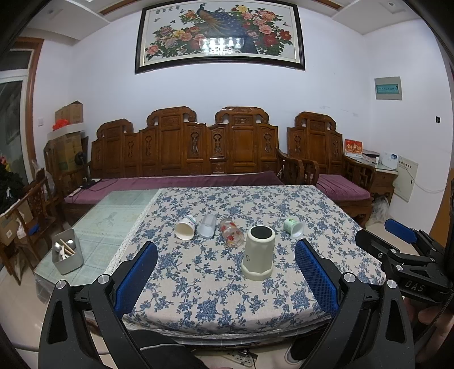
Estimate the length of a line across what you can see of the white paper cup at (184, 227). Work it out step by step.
Actual size: about 7.3 cm
Opposite edges: (175, 226), (196, 229)
Size in pixels = sqrt((196 - 175)^2 + (229 - 226)^2) = 21 px
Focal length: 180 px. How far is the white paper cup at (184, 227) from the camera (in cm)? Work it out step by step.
Distance from the camera = focal length * actual size / size in pixels = 180 * 7.3 / 21 = 62.6 cm
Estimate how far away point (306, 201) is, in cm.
86.1
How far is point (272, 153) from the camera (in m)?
1.645
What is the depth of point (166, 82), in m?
1.438
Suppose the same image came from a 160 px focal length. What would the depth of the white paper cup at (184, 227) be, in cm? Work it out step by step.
Distance from the camera = focal length * actual size / size in pixels = 160 * 7.3 / 21 = 55.6 cm
